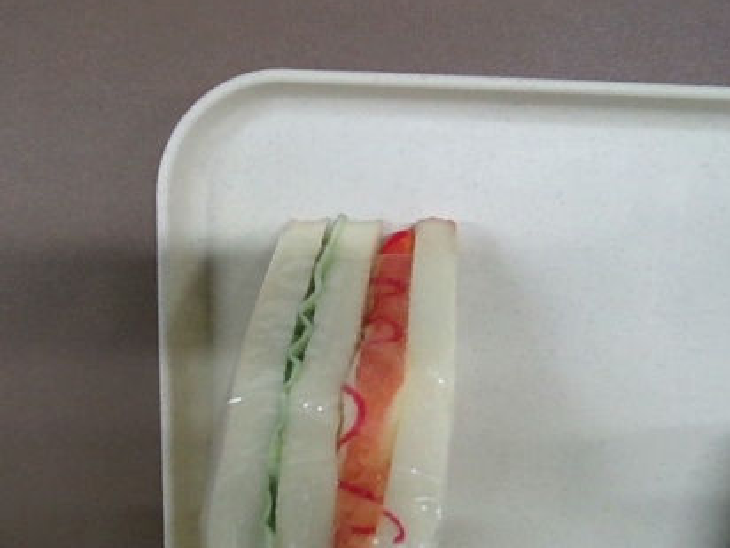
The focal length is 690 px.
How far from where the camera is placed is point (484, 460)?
0.670 feet

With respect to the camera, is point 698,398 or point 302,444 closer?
point 302,444

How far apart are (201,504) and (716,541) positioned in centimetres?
16.1

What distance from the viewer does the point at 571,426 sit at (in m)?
0.201

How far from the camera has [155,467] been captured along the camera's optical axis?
21.5 cm

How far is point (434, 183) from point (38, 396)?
13.8cm

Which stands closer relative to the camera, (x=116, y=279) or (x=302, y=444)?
(x=302, y=444)

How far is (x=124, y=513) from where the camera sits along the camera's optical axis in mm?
217

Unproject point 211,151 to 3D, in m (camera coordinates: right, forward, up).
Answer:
(-0.044, 0.204, 0.035)

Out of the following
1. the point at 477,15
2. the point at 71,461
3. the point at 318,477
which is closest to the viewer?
the point at 318,477

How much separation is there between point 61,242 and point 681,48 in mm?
188

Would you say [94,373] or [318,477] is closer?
[318,477]

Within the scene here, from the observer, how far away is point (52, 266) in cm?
21.2

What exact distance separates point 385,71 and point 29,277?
12.3cm

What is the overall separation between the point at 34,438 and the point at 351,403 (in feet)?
0.422

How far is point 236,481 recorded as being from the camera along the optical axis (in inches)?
5.26

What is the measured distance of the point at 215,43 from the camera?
20.2cm

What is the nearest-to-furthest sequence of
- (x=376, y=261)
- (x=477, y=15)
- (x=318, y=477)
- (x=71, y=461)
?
(x=318, y=477)
(x=376, y=261)
(x=477, y=15)
(x=71, y=461)

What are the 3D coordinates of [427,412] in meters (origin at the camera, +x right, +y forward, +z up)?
(0.013, 0.141, -0.029)

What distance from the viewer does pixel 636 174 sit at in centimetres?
19.5

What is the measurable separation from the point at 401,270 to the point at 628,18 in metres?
0.097

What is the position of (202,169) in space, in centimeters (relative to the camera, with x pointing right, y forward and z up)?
(-4.7, 20.4, 3.0)

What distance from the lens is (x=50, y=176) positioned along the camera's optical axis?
210 millimetres
